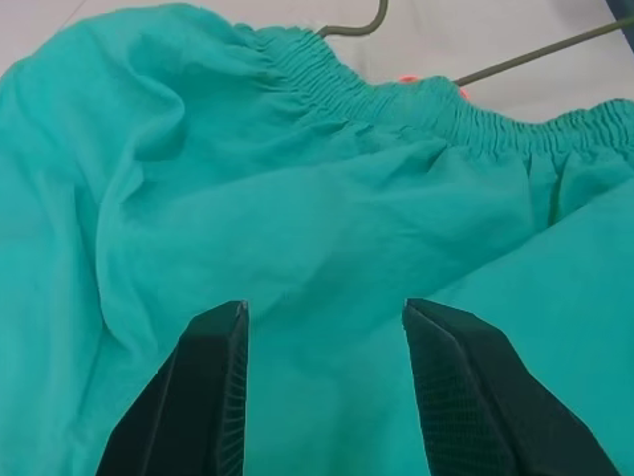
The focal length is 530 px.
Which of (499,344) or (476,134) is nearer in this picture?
(499,344)

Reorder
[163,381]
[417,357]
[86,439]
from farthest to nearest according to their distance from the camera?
[86,439] → [417,357] → [163,381]

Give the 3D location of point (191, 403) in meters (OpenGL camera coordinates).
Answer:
(-0.017, -0.022, -0.068)

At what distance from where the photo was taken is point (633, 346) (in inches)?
6.43

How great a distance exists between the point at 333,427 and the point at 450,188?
0.314ft

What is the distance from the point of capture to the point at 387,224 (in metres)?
0.187

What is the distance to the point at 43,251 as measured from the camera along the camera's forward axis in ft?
0.663

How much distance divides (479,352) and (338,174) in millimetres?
132

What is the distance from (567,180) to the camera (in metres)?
0.209

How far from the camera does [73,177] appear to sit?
233 millimetres

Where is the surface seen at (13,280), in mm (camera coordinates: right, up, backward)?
(-117, -16, -194)

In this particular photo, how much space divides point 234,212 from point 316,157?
1.97 inches

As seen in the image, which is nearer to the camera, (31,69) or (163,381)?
(163,381)

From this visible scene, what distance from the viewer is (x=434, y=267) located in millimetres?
186

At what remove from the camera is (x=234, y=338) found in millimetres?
84

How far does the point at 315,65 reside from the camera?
0.828ft

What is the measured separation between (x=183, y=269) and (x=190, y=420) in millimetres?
127

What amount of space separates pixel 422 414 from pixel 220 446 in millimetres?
46

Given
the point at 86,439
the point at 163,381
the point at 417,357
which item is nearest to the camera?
the point at 163,381

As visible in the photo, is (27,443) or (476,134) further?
(476,134)

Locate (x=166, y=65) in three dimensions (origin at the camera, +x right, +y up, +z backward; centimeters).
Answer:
(-7.1, 8.1, -24.6)

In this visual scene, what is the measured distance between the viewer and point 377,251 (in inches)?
7.18

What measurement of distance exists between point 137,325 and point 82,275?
0.036 metres
